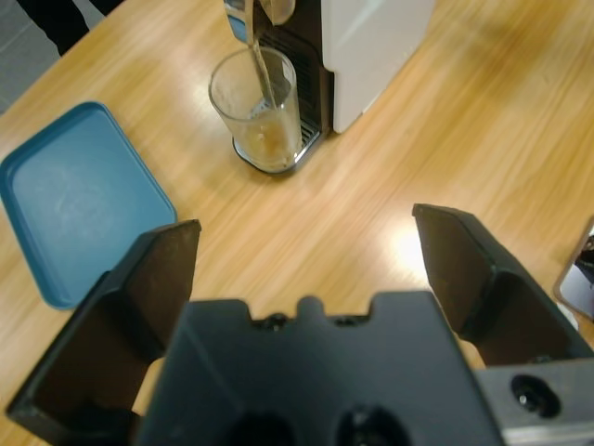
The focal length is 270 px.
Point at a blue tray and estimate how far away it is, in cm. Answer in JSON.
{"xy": [79, 192], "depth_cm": 33.8}
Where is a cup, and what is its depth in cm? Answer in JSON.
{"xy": [252, 87], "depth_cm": 27.6}
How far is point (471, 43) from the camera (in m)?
0.348
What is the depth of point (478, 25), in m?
0.355
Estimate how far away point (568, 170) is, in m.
0.298
